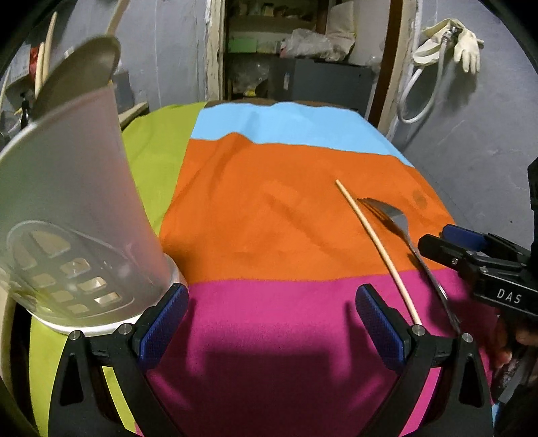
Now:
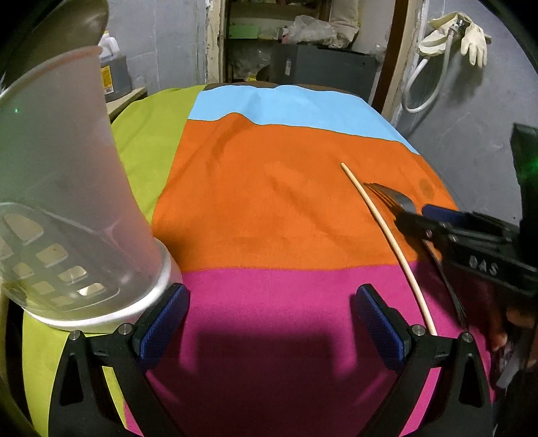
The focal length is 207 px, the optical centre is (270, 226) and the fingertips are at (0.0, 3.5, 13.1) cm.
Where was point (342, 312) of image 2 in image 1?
[336, 318]
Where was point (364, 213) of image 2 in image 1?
[356, 227]
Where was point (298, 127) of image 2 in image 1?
[295, 145]
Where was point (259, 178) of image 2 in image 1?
[257, 196]
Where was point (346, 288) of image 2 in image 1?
[340, 296]
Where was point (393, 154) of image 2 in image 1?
[387, 168]
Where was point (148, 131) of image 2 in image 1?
[152, 149]
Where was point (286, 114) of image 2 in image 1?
[283, 132]
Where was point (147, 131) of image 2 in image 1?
[150, 149]
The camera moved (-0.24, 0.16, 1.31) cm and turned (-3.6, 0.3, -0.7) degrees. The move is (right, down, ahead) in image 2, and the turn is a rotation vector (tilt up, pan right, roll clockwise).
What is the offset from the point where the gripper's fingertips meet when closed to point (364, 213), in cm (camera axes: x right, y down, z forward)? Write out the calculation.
In image 1: (356, 227)
Lens distortion: small
With the camera's turn undone = (356, 227) rotated by (3.6, -0.3, 0.7) degrees = (355, 215)
Parallax in x = 355 - 364 = -9 px, too small to triangulate
Estimated depth ~ 16.5 cm
Right of the camera ~ 8.1 cm
Down from the camera ~ -1.2 cm
Offset = (right, down, depth) - fingertips = (8.1, -1.2, 16.5) - (0.0, 3.5, 13.1) = (8.1, -4.7, 3.4) cm
Between the fingers? no
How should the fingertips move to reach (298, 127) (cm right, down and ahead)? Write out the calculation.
In image 1: (295, 145)
Lens distortion: small
With the camera's turn undone = (295, 145) rotated by (3.6, -0.3, 0.7) degrees = (296, 130)
Parallax in y = 130 - 127 = 3 px, too small to triangulate
Estimated depth ~ 24.0 cm
Right of the camera ~ 3.6 cm
Down from the camera ~ -12.7 cm
Offset = (right, down, depth) - fingertips = (3.6, -12.7, 24.0) - (0.0, 3.5, 13.1) = (3.6, -16.2, 10.9) cm
Between the fingers? no
